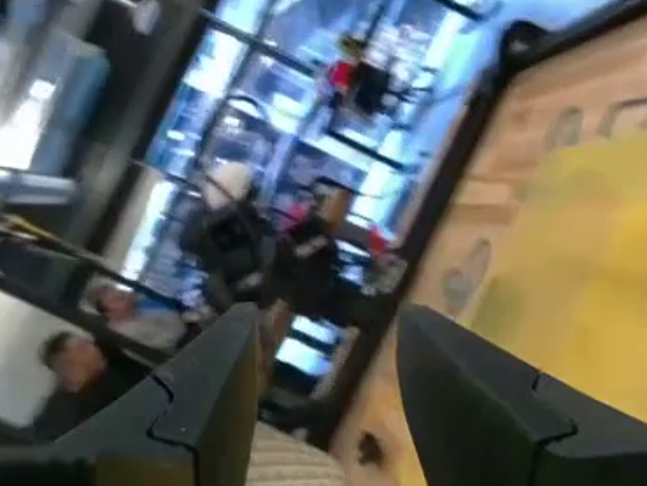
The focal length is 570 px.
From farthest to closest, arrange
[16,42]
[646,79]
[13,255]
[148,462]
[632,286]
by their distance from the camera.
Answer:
[16,42], [13,255], [646,79], [632,286], [148,462]

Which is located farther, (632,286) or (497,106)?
(497,106)

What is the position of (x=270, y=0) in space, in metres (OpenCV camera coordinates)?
(-0.361, -1.645, 3.840)

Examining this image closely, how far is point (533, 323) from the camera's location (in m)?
0.457

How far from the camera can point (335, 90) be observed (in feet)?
12.509

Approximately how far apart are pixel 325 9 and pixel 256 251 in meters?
3.587

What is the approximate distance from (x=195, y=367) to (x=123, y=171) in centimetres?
407.2

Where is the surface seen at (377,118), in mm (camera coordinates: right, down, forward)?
(356, -830, 3834)

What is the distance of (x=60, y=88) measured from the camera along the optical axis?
3.802 meters

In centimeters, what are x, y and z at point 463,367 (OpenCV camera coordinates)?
(1.9, 1.7, 8.0)

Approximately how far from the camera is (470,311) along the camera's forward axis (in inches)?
22.53

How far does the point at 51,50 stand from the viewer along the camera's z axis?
3.521 m

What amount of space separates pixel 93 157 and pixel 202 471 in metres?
4.181

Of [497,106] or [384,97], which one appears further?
[384,97]

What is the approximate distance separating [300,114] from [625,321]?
360.3 centimetres

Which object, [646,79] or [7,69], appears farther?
[7,69]

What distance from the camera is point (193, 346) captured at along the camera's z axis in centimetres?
8.5

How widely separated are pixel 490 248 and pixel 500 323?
11.1 centimetres

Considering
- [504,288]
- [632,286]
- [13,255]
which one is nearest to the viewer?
[632,286]

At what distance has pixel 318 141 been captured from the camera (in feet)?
12.569

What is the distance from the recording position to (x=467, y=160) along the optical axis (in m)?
0.792

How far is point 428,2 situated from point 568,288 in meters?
3.774

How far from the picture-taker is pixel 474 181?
2.397ft
